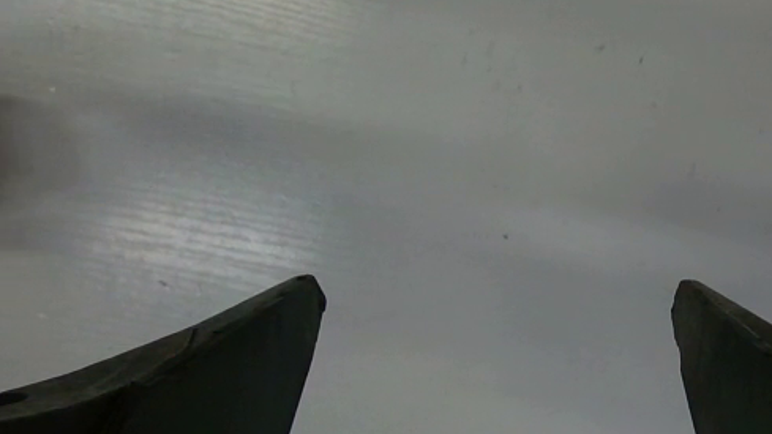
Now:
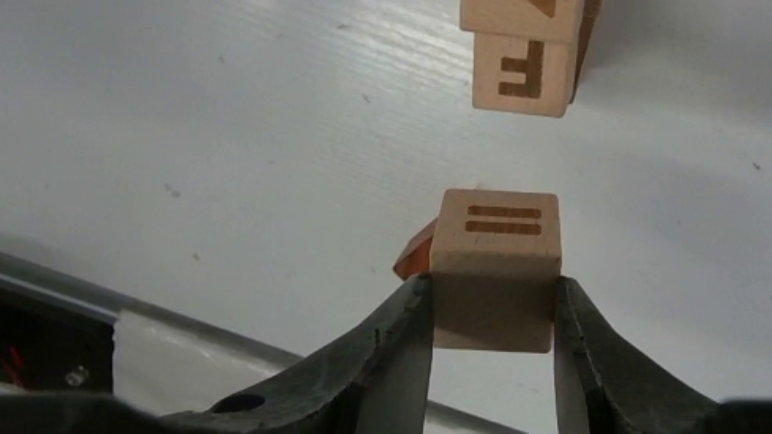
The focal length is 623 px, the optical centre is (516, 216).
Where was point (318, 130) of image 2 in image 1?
out of view
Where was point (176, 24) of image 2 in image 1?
out of view
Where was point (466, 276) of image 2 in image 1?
moved
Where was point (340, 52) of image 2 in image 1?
out of view
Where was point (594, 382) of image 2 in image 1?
on the gripper
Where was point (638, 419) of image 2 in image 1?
on the gripper
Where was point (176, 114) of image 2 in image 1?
out of view
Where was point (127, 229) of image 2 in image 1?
out of view
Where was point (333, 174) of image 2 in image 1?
out of view
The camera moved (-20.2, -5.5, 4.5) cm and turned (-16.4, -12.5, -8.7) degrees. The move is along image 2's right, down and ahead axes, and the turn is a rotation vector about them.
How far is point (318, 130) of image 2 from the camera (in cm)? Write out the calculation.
Match in image 1: out of view, so can't triangulate
Estimated depth ~ 29.7 cm
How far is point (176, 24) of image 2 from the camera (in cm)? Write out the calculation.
Match in image 1: out of view, so can't triangulate
Estimated depth ~ 28.5 cm
